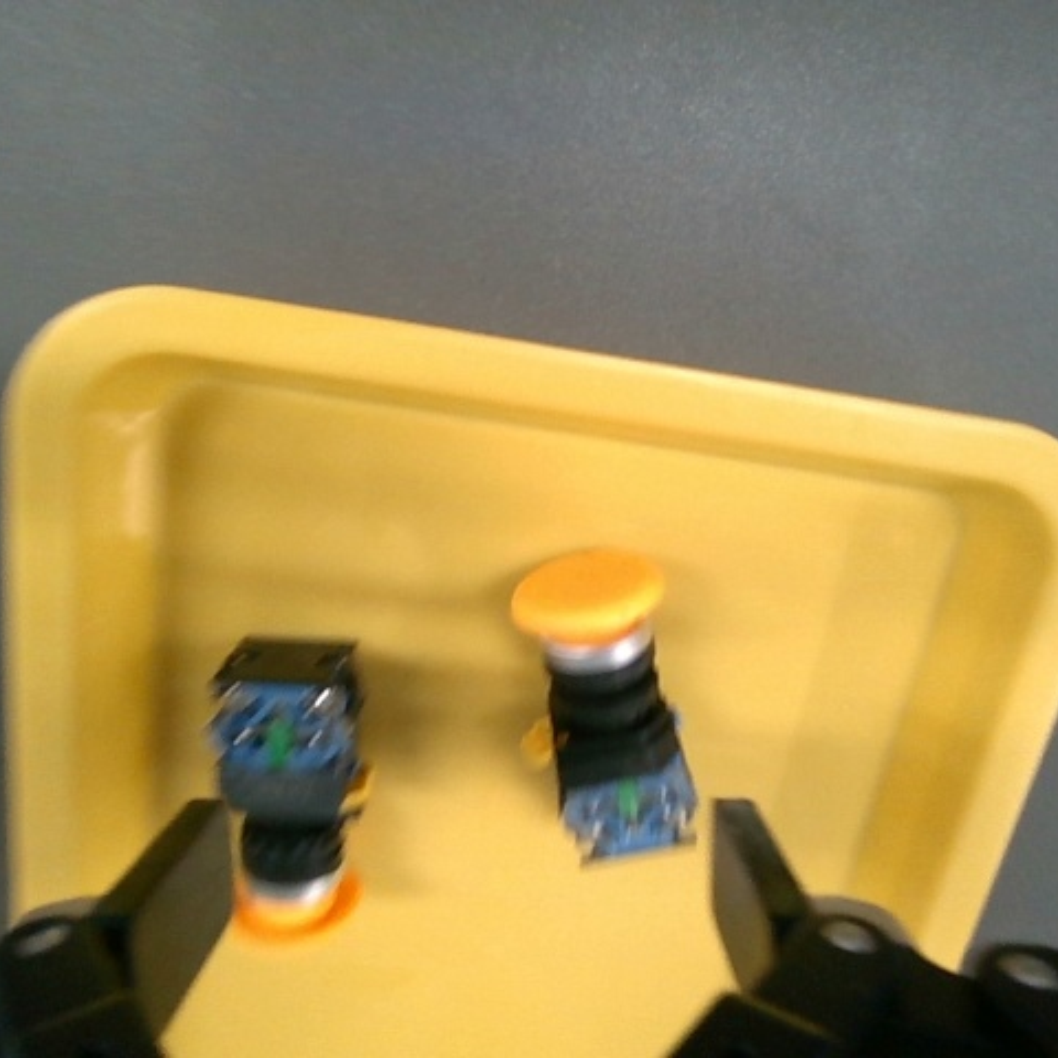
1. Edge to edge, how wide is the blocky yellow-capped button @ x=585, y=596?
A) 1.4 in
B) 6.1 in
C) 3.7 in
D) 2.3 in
A)
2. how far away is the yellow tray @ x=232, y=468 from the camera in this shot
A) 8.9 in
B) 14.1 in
A)
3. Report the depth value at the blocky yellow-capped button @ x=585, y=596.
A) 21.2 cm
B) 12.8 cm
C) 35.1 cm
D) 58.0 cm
A)
